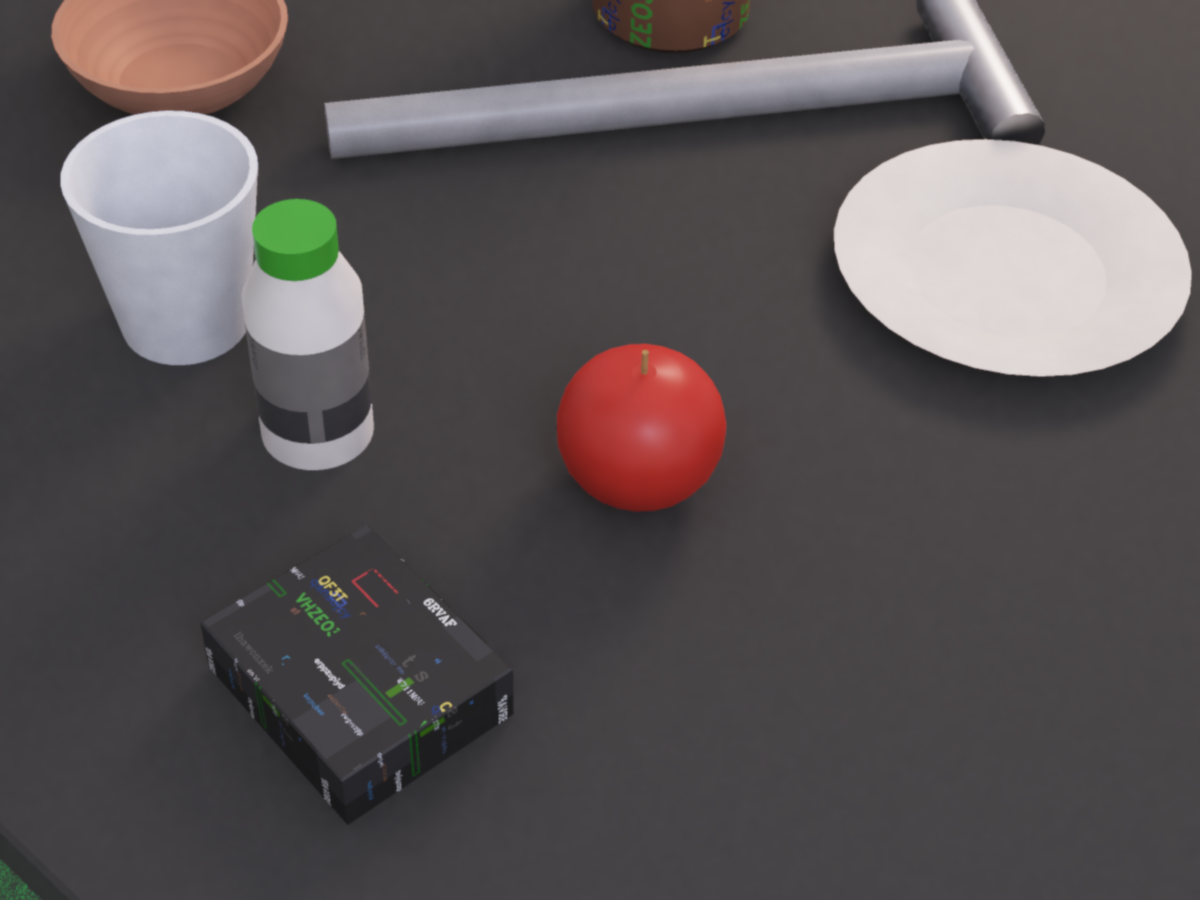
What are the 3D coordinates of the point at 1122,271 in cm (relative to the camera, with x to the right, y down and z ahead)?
(22.5, -7.7, 85.1)

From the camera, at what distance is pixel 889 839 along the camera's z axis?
26.16 inches

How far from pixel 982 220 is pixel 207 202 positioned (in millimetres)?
337

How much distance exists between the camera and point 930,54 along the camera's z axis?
3.036 feet

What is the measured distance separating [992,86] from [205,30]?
0.374 metres

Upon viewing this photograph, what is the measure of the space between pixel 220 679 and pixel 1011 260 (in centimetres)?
38.7

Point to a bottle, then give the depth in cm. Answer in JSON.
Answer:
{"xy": [306, 339], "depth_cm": 72.1}

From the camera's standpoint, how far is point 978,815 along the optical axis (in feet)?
2.204

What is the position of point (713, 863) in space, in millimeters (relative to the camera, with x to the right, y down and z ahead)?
(38, 137, 656)

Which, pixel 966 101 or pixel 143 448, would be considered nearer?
pixel 143 448

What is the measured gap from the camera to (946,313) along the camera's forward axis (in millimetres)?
836

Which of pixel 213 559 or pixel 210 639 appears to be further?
pixel 213 559

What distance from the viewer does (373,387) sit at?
0.803 meters

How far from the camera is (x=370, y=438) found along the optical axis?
0.783 m

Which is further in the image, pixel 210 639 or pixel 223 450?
pixel 223 450

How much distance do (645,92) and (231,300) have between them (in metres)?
0.226

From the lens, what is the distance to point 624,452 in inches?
28.39

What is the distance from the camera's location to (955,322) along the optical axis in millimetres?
831

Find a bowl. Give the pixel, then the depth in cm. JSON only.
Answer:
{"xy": [169, 50], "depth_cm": 94.8}
